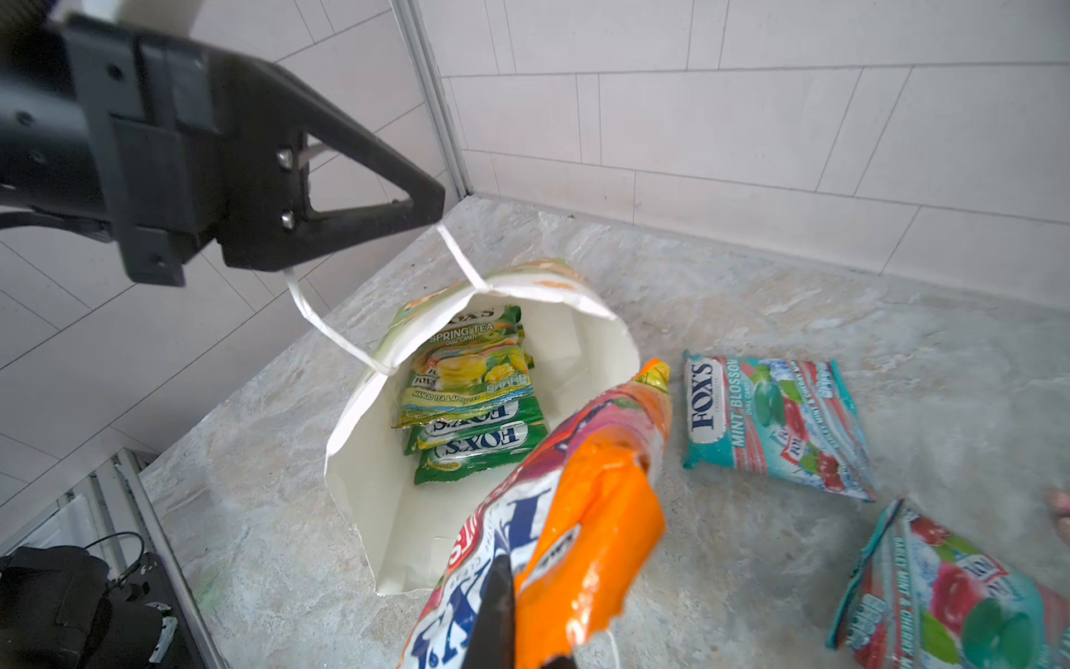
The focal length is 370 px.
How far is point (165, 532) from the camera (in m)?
0.454
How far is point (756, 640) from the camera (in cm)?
27.7
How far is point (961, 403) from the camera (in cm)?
34.5
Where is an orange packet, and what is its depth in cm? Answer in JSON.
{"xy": [574, 519], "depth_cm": 7.7}
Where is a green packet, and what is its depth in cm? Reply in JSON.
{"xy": [443, 430], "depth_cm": 36.9}
